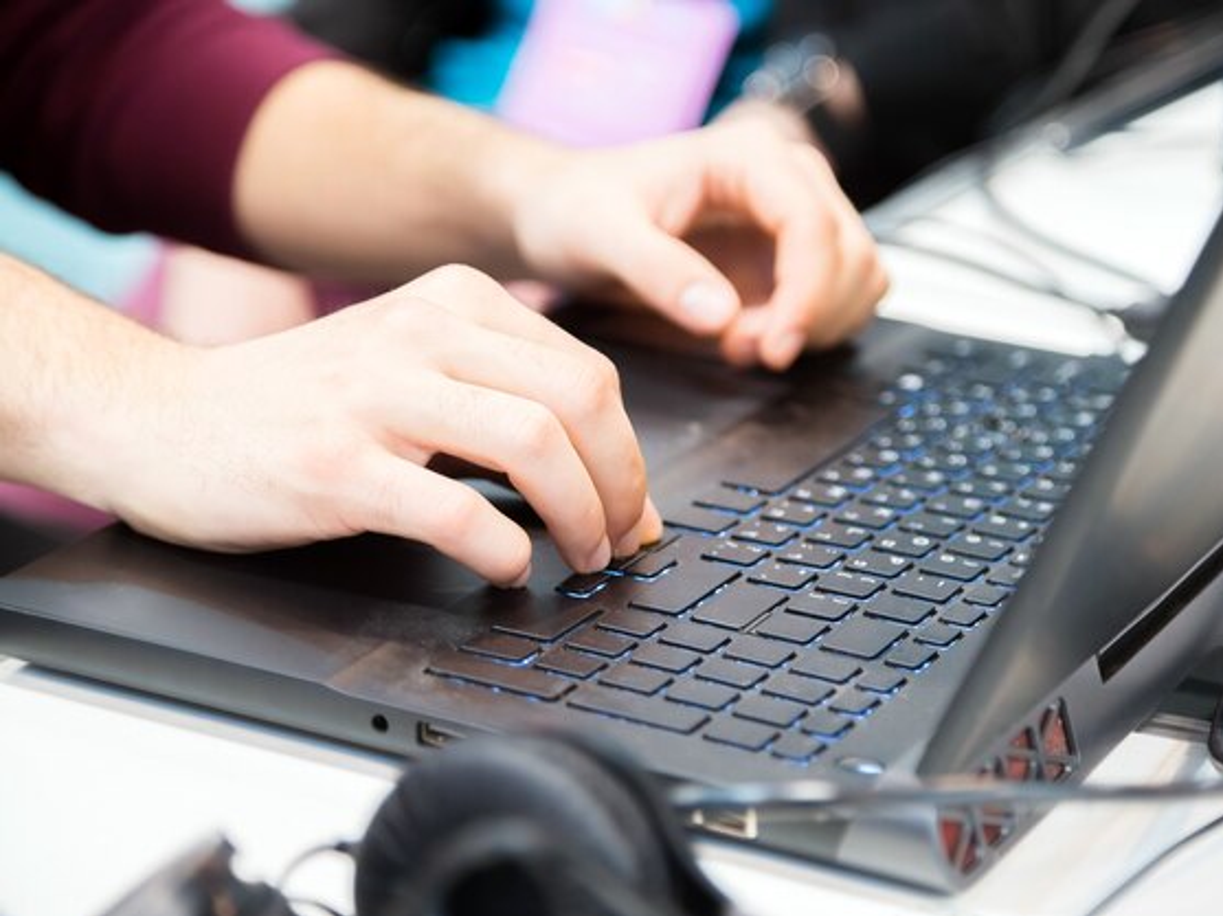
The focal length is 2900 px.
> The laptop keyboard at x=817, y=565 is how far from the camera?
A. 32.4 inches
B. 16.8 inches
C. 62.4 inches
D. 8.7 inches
A.
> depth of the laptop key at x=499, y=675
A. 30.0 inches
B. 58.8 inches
A.
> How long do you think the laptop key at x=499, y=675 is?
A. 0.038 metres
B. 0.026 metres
A.
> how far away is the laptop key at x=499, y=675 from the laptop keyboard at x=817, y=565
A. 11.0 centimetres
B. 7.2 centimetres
A.
